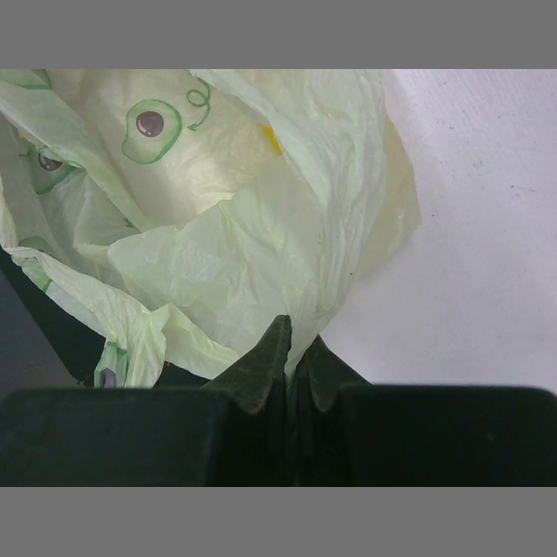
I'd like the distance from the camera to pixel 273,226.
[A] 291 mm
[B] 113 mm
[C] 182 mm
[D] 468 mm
C
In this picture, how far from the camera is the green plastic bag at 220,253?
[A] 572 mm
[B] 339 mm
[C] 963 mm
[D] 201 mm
D
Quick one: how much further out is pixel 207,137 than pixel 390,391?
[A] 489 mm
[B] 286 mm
B
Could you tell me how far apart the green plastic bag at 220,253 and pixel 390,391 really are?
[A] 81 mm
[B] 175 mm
B
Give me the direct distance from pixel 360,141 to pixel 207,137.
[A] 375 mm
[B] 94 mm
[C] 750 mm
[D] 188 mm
D
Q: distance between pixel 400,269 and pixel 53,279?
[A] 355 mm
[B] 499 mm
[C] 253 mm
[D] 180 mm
C
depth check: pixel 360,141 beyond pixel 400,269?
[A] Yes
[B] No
B
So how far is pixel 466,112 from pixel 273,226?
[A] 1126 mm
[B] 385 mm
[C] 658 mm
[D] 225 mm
D
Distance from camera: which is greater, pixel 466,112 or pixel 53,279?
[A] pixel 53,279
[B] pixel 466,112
B
